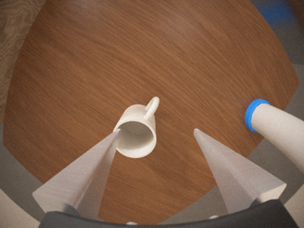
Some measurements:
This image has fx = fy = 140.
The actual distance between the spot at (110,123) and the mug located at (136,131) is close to 6 cm.
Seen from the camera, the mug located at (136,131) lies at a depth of 31 cm.
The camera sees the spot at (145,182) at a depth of 37 cm.
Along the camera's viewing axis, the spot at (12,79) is 27 cm out.
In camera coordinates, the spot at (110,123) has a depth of 31 cm.
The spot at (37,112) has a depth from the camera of 30 cm.
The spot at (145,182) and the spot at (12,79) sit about 52 cm from each other.
